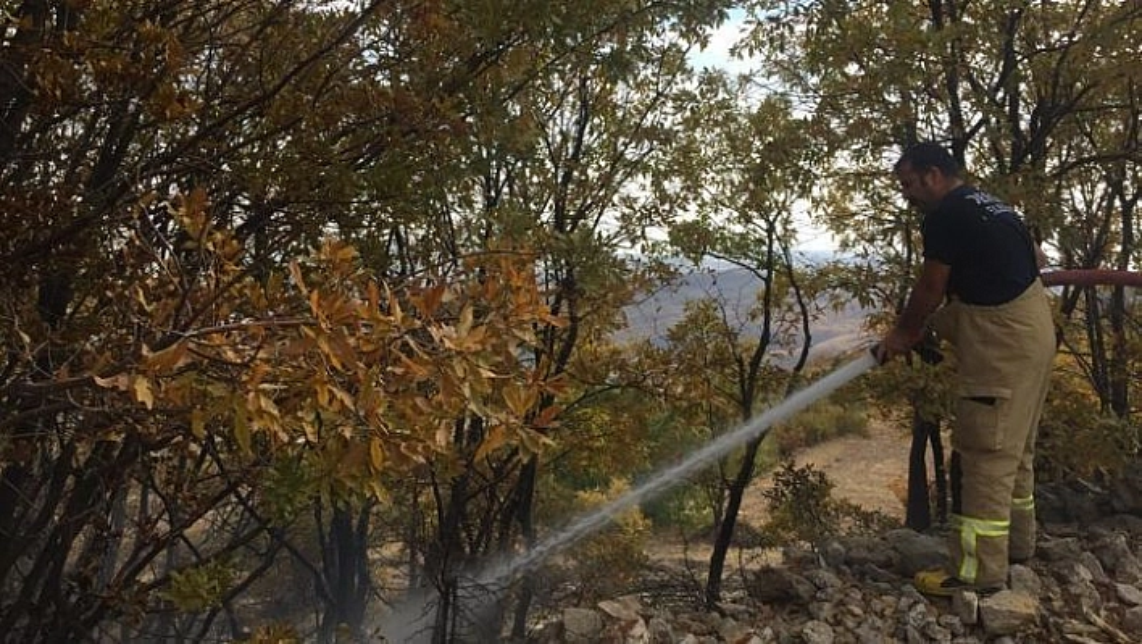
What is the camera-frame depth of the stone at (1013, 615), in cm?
343.9
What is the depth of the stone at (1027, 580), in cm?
379.5
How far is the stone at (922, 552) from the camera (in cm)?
421.1
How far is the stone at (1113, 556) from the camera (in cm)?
432.4
